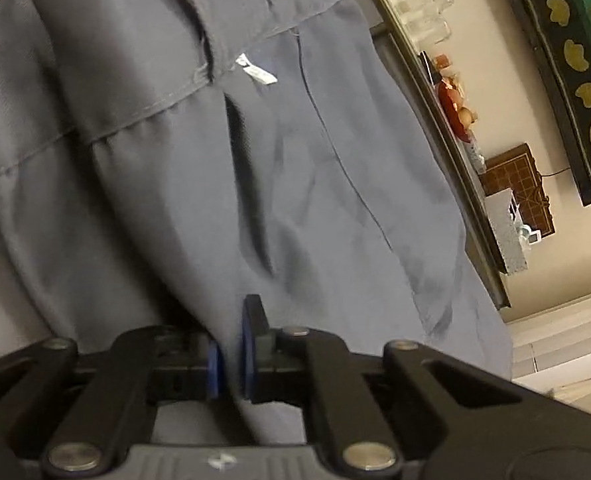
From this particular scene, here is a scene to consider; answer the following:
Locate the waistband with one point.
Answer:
(187,10)

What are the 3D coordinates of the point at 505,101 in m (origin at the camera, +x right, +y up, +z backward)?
(0.854, 0.529, -1.802)

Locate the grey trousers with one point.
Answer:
(220, 144)

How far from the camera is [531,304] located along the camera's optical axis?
2.324 m

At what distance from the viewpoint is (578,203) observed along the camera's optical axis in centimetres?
196.4

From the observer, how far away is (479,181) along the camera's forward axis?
187.5 cm

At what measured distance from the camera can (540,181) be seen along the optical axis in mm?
1933

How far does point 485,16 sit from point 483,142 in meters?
0.516

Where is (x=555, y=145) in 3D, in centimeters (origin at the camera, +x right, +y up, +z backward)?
(110.6, 36.4, -184.9)

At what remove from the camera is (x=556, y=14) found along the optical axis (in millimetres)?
1480

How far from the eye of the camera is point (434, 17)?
4.820 ft

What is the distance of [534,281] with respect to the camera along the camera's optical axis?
2242 mm

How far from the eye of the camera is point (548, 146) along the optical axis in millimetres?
1861
